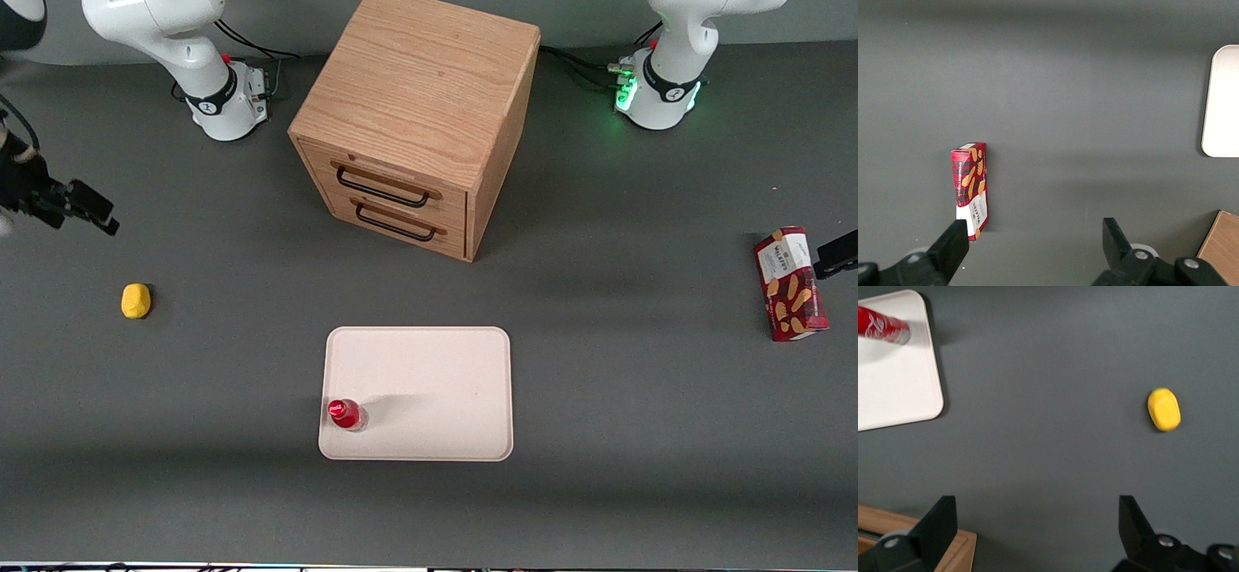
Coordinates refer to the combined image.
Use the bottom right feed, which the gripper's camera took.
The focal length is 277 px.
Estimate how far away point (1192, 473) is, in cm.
56.1
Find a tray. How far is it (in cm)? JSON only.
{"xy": [877, 388], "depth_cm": 58.6}
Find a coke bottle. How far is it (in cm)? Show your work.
Pixel: (868, 323)
Edge pixels: (859, 335), (868, 308)
Span in pixels = √((868 − 859)² + (335 − 308)²) = 28 px
Actual span ≈ 5.0 cm
Depth = focal length × actual span ÷ span in pixels = 277 × 5.0 ÷ 28 = 49.5 cm
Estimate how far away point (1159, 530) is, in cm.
57.6
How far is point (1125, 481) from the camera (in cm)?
57.1
